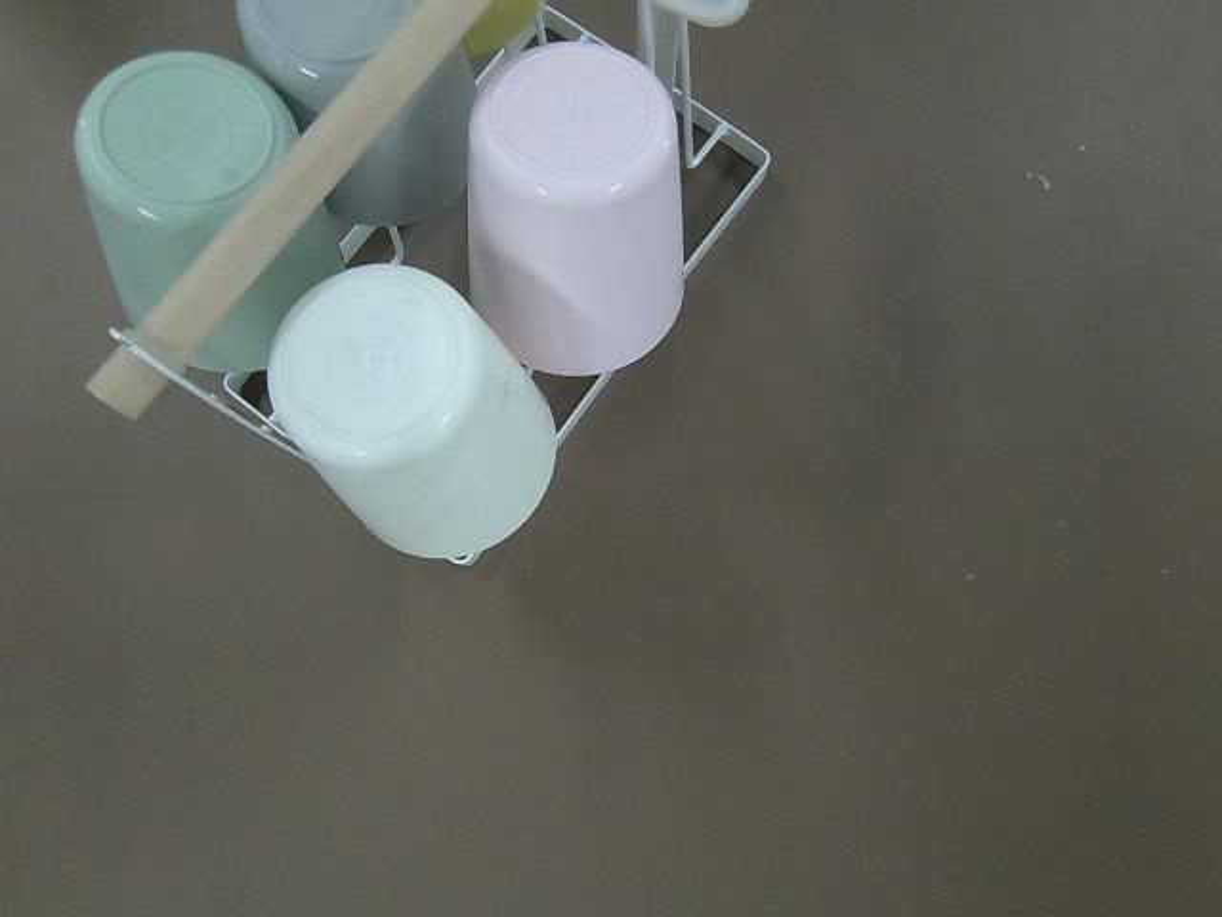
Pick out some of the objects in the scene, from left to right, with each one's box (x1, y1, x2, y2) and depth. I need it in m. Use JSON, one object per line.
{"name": "green plastic cup", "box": [74, 52, 344, 373], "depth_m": 0.231}
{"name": "wooden stick", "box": [86, 0, 491, 420], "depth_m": 0.216}
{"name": "white wire rack", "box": [109, 8, 771, 565], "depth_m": 0.408}
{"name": "white plastic cup", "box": [269, 266, 556, 558], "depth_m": 0.221}
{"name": "white plastic cup", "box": [468, 42, 684, 374], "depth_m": 0.232}

